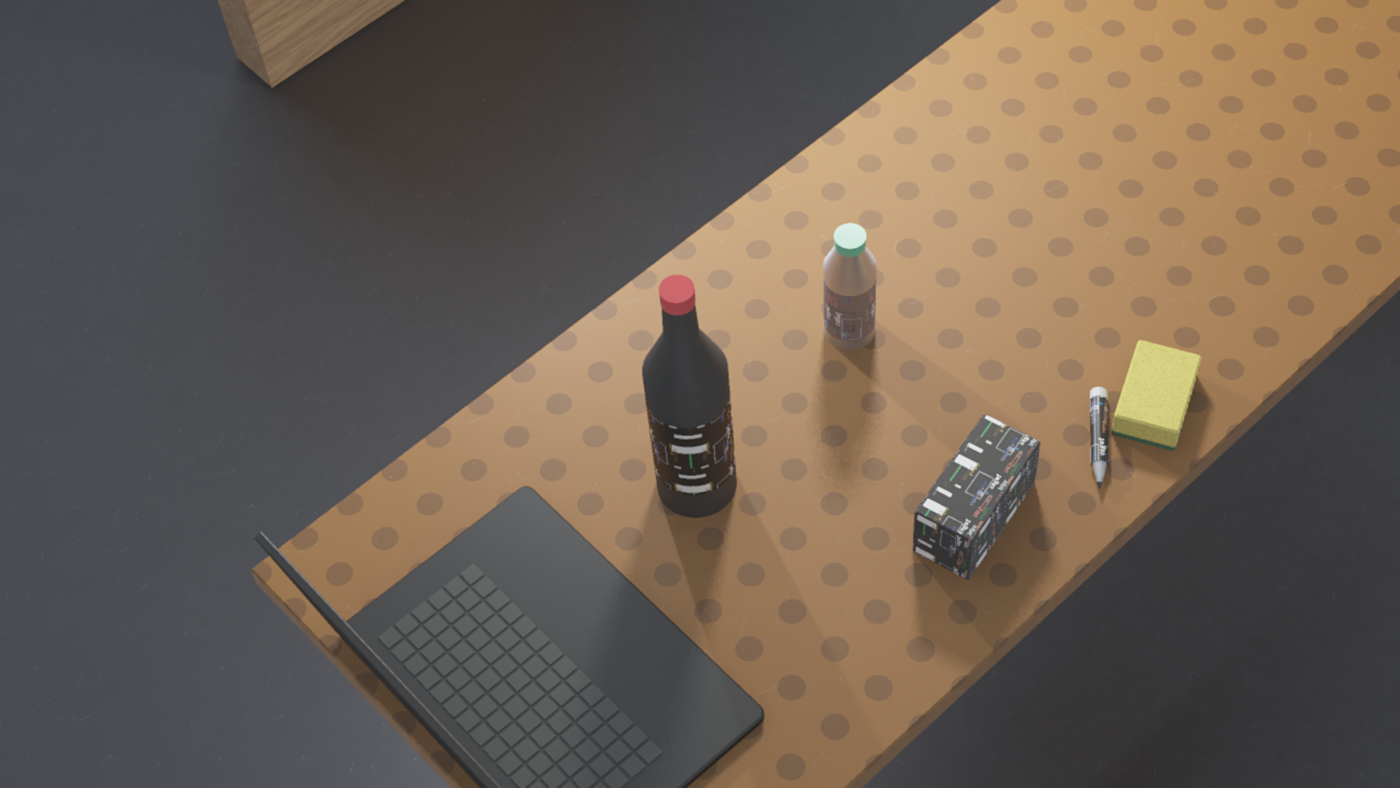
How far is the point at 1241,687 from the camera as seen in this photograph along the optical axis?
8.589 feet

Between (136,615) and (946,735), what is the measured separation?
1.07 meters

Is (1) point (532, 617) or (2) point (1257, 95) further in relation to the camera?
(2) point (1257, 95)

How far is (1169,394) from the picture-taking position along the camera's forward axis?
6.490 feet

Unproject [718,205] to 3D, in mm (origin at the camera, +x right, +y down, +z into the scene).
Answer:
(27, -280, 3115)

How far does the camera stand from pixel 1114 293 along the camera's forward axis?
2.09 meters

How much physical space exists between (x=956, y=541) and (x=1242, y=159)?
1.939 ft

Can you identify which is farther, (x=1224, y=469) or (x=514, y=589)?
(x=1224, y=469)

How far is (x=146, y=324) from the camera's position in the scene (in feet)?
9.99

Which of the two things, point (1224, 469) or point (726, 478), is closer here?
point (726, 478)

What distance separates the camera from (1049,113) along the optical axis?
2.23m

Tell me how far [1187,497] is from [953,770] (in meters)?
0.51

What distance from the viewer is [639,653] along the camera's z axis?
1.88 metres

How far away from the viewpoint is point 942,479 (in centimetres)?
189.4

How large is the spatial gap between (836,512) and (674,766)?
0.984 ft

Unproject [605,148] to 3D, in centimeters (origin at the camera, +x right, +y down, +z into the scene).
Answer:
(-14.4, -37.3, 319.3)

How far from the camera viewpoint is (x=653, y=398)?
72.00 inches
